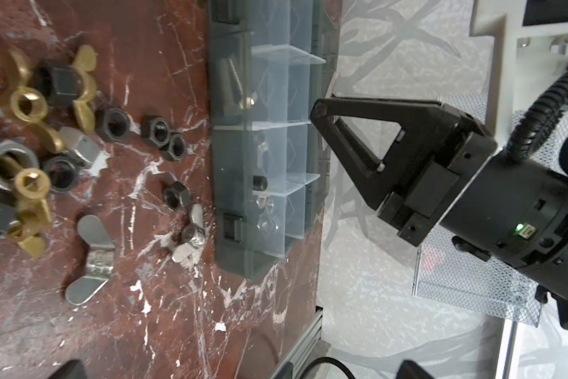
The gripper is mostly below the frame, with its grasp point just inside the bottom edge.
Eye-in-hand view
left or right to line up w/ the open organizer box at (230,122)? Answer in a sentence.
Measured against the claw, the open organizer box at (230,122) lies left.
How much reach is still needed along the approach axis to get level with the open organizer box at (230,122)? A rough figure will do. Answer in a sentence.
In the pointing direction, the distance still to close between the jaws and the open organizer box at (230,122) is 23 centimeters.
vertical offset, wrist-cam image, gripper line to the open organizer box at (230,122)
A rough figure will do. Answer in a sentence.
In the end effector's frame, the open organizer box at (230,122)'s up/down displacement from the approach line is 2 centimeters up.
